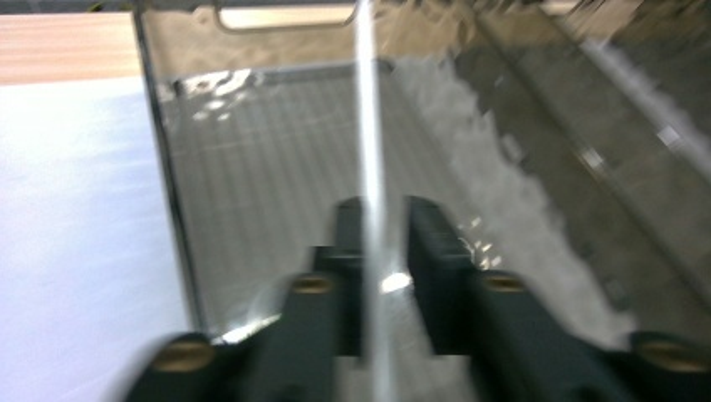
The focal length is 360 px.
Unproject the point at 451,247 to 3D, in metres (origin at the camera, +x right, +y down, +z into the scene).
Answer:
(0.021, 0.010, 0.076)

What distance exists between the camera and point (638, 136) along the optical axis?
0.171 meters

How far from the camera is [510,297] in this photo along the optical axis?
64mm

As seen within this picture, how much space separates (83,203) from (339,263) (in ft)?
0.519

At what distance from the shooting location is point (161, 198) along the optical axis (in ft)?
0.589

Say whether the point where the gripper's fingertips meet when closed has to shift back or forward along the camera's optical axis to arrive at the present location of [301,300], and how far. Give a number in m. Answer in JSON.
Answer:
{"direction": "back", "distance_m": 0.048}

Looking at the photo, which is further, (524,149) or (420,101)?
(420,101)

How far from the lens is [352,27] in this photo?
238 mm

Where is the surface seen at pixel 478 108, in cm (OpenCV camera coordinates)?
(6.7, -4.9, 19.2)

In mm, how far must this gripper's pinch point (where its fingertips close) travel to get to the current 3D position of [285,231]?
84

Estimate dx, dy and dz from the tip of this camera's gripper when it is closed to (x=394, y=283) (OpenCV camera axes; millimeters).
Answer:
(10, 35, 68)

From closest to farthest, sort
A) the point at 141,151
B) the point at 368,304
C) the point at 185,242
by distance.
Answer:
the point at 368,304 → the point at 185,242 → the point at 141,151

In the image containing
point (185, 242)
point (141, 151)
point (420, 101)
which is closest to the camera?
point (185, 242)

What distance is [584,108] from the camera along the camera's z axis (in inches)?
7.56

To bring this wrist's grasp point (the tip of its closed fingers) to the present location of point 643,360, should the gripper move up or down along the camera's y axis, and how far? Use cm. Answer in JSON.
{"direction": "down", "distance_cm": 1.7}

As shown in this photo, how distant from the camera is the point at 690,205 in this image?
15.7cm

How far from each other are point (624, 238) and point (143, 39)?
0.196 metres

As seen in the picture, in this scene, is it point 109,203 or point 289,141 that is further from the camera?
point 289,141

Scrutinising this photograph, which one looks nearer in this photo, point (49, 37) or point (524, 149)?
point (524, 149)

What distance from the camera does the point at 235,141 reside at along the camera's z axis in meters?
0.204

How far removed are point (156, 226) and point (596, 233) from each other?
19.4 centimetres

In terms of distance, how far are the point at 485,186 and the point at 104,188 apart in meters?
0.197

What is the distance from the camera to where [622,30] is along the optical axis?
30.8 cm

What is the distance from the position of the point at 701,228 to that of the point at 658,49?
20.9 cm

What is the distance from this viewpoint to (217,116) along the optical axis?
21.0 centimetres

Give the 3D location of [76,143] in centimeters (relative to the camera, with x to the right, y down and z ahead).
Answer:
(-14.3, -3.0, 18.6)

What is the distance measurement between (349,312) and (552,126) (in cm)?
13.0
